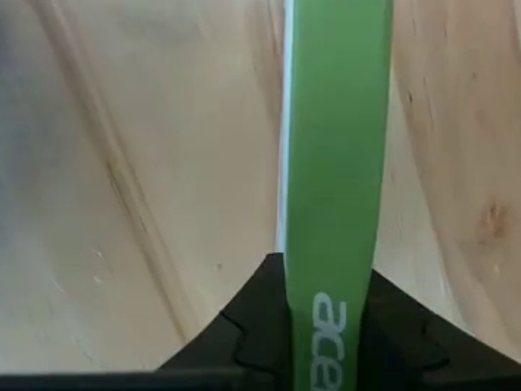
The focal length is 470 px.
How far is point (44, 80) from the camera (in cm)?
14.8
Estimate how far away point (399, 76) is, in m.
0.157
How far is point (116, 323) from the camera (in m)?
0.170
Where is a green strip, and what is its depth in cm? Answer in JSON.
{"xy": [339, 22], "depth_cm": 6.5}
